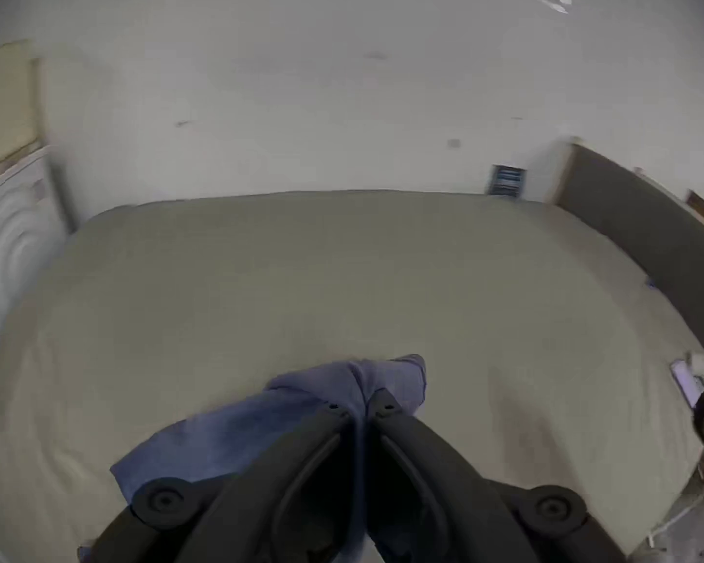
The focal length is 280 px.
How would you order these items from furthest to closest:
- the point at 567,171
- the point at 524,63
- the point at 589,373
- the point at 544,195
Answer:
1. the point at 544,195
2. the point at 567,171
3. the point at 524,63
4. the point at 589,373

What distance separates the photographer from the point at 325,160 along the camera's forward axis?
0.892 meters

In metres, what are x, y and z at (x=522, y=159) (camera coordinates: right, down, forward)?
(0.728, -0.524, 0.963)

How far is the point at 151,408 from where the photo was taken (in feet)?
1.001

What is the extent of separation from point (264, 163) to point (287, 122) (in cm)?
16.1

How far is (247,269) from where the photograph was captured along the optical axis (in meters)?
0.557

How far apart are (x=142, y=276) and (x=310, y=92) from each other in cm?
71.6

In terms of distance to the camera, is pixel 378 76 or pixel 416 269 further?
pixel 378 76

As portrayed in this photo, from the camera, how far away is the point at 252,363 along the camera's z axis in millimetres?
386

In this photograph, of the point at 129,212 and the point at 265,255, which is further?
the point at 129,212

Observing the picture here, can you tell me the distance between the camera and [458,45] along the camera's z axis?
2.165 ft

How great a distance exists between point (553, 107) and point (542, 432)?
122.6 cm

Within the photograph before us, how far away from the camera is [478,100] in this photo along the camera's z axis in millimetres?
796

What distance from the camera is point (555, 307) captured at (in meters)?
0.502

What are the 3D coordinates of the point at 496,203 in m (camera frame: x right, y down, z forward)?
(0.551, -0.299, 0.938)

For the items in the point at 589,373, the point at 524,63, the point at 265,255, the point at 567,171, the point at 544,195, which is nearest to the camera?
the point at 589,373

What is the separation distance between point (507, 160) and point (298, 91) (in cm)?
85.7

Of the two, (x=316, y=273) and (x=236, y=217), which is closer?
(x=316, y=273)

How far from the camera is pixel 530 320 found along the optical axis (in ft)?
1.551

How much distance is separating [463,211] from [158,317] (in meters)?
0.889

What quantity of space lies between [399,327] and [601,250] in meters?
0.826

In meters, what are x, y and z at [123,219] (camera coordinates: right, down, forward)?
(-0.799, -0.212, 0.733)

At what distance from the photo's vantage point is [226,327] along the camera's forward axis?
1.420 feet
